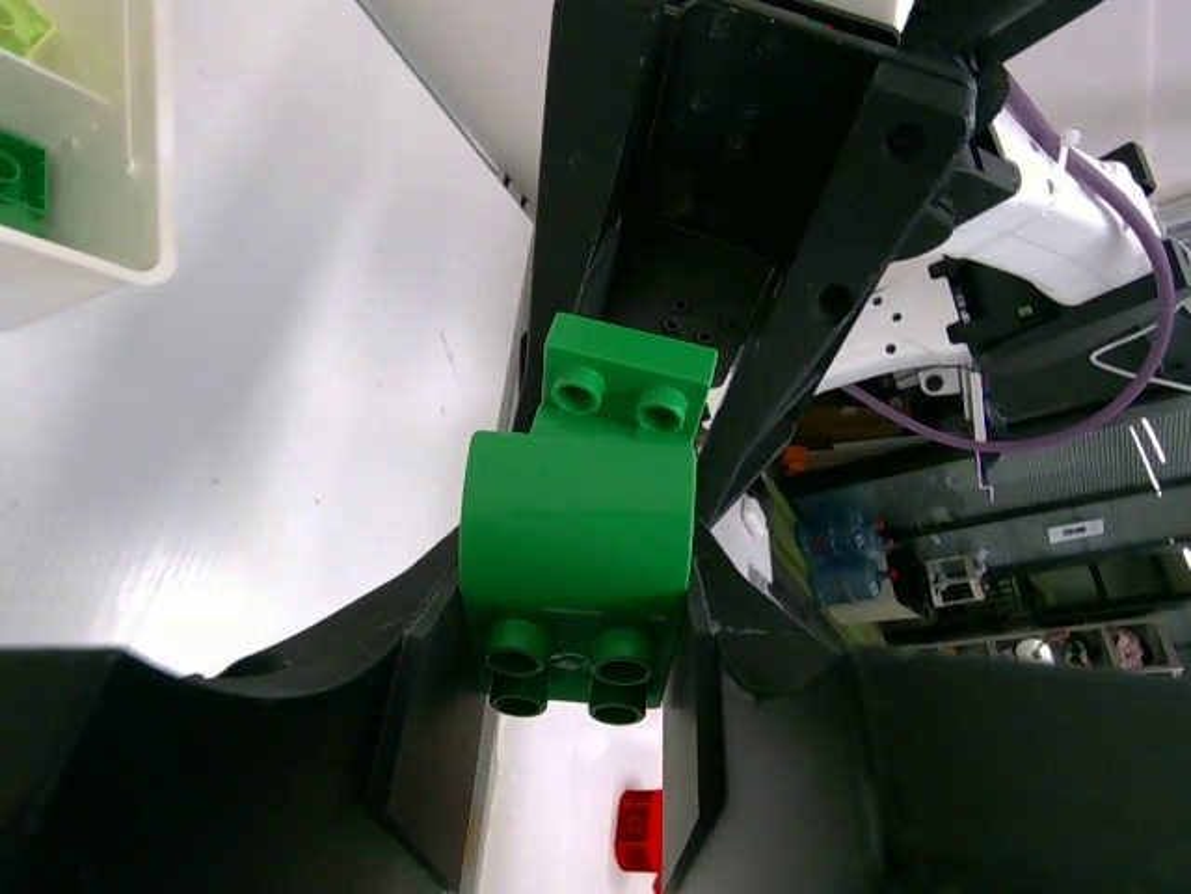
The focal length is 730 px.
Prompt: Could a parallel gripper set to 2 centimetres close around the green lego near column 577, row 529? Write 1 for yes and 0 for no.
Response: 0

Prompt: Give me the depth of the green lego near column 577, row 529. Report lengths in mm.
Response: 105

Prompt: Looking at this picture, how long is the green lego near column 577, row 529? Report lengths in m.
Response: 0.069

